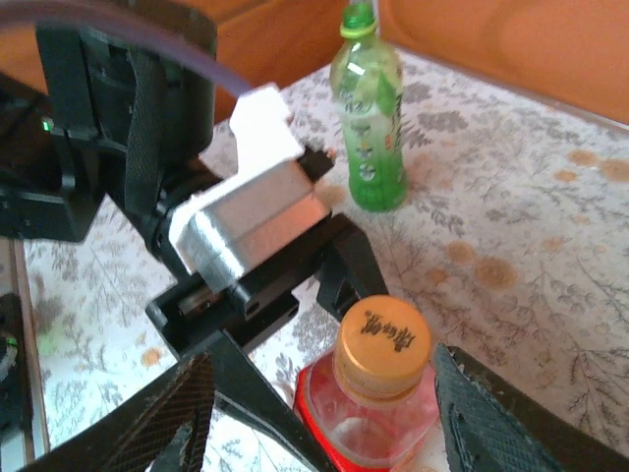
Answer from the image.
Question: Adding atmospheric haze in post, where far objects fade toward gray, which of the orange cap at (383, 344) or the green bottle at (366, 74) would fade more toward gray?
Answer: the green bottle

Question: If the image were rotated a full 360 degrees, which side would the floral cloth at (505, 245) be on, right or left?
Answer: right

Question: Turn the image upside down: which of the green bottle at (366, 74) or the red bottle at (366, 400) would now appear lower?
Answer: the green bottle

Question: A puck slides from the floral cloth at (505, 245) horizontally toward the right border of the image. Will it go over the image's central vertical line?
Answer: no

